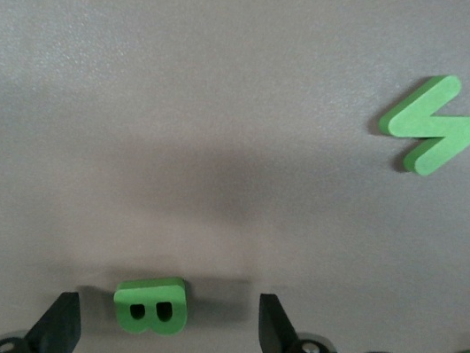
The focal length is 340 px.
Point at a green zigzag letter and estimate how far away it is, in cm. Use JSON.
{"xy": [409, 120], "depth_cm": 13.5}
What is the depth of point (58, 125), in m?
0.140
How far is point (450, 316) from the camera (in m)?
0.164
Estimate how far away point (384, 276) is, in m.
0.159
